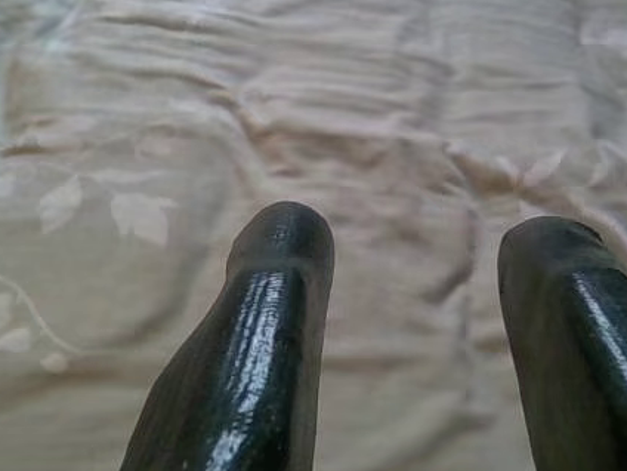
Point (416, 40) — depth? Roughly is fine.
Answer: About 46 centimeters
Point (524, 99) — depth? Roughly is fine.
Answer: About 43 centimeters
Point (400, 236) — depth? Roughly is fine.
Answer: About 34 centimeters
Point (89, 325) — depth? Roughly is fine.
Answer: About 29 centimeters
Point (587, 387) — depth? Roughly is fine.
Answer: About 6 centimeters
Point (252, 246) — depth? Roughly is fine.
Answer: About 9 centimeters
